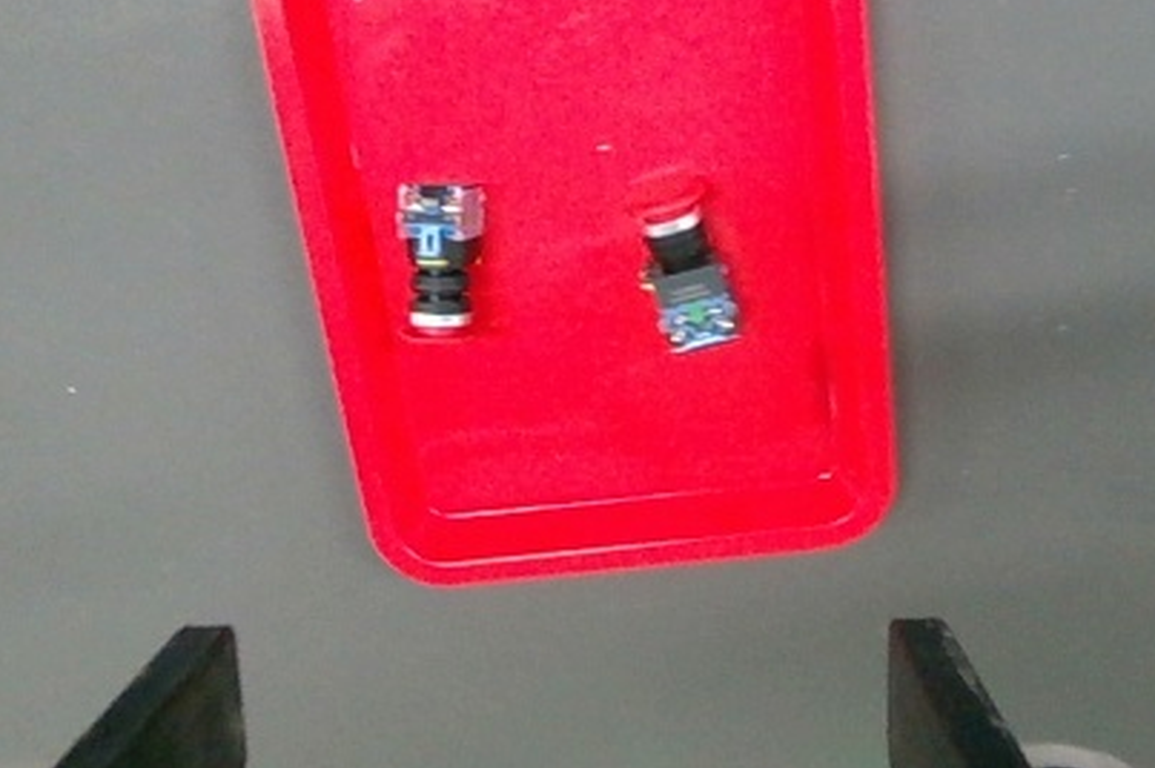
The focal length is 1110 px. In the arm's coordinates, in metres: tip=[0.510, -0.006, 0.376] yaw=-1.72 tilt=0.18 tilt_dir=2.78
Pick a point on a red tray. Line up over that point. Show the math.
Red tray: pixel (563, 41)
Spot straight below the gripper: (646, 196)
Gap right in the image ≈ -0.037 m
Gap up in the image ≈ 0.074 m
Image right, in the arm's axes = (cos(yaw), sin(yaw)) = (cos(-1.72), sin(-1.72)) = (-0.149, -0.989)
Image up, in the arm's axes = (-sin(yaw), cos(yaw)) = (0.989, -0.149)
Move = gap right × image right + gap up × image up = -0.037 × (-0.149, -0.989) + 0.074 × (0.989, -0.149) = (0.079, 0.026) m
Target = tip + move = (0.510, -0.006) + (0.079, 0.026) = (0.589, 0.020) m
Length of the move = √(0.079² + 0.026²) = 0.083 m
Lined up to begin with (within 0.02 m)? 0.083 ≥ 0.02, so no
